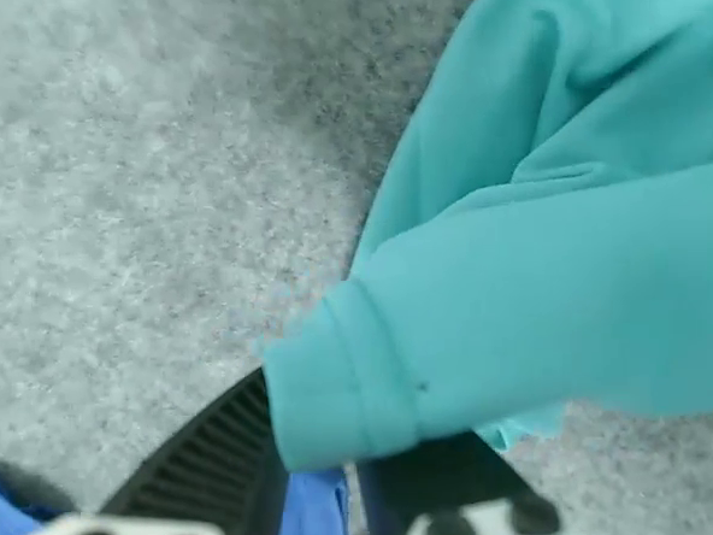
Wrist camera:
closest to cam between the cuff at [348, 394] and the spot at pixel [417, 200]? Of the two, the cuff at [348, 394] and the spot at pixel [417, 200], the one nearest the camera is the cuff at [348, 394].
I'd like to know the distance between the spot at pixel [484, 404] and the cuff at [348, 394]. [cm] The 3D distance between the spot at pixel [484, 404] and the cuff at [348, 394] comes to 2.6 centimetres.
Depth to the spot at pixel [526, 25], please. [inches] Looking through the camera, the spot at pixel [526, 25] is about 5.6 inches away.
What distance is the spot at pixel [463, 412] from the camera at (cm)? Looking through the camera, the spot at pixel [463, 412] is about 10.2 centimetres away.
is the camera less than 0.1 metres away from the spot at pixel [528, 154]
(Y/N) N
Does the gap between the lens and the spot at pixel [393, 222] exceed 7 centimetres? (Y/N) Y
